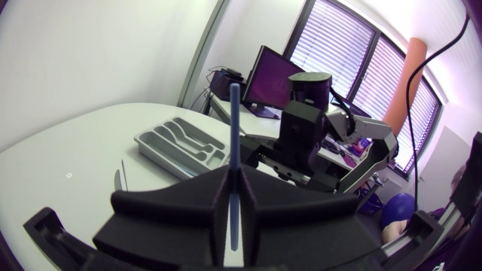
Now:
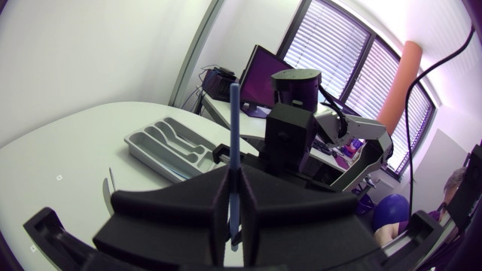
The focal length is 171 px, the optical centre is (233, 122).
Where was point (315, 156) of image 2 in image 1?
[324, 156]
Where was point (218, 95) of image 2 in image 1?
[226, 96]
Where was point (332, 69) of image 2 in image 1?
[338, 68]
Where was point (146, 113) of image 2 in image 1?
[155, 113]
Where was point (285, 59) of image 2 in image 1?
[291, 59]
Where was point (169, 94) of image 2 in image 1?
[178, 95]
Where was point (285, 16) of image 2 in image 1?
[290, 16]
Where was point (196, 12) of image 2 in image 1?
[202, 14]
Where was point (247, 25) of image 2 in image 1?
[253, 26]
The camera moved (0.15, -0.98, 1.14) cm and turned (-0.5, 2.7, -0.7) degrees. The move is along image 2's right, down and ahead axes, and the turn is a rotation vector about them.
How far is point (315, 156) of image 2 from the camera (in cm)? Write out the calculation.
In image 1: (324, 156)
Lens distortion: too large to triangulate
Depth by eye ≈ 130.1 cm
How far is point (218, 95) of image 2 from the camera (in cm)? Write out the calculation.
In image 1: (226, 96)
Lens distortion: small
Without the rotation = (226, 96) rotated by (0.5, -2.7, 0.7) degrees = (218, 94)
Disparity in y = 94 − 95 = -1 px, too small to triangulate
Depth by eye ≈ 139.8 cm
